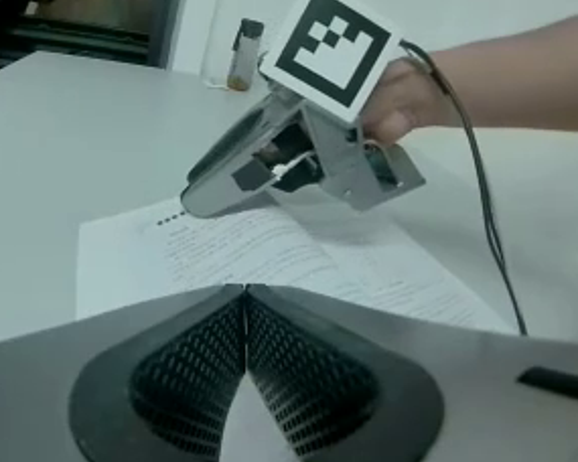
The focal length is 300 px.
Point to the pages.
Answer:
[203,248]

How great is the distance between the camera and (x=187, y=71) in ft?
2.546

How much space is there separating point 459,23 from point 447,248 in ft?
2.106

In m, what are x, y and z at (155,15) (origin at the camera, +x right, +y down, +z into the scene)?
(-0.460, -0.737, 0.816)

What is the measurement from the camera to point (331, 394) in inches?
3.16

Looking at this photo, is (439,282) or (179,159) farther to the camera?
(179,159)

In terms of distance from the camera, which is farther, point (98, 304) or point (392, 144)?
point (392, 144)

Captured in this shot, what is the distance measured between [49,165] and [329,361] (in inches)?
13.35

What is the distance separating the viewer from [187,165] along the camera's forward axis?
36.7 centimetres

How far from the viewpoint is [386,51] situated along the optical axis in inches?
6.01

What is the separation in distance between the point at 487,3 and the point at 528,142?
1.274 feet

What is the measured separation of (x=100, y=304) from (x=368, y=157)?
0.211m

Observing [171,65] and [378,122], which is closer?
[378,122]

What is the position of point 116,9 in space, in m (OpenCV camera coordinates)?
(-0.856, -1.076, 1.098)

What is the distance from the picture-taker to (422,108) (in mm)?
201

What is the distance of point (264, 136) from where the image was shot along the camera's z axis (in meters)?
0.193

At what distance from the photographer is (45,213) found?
22.0 centimetres

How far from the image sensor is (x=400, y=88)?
7.49 inches
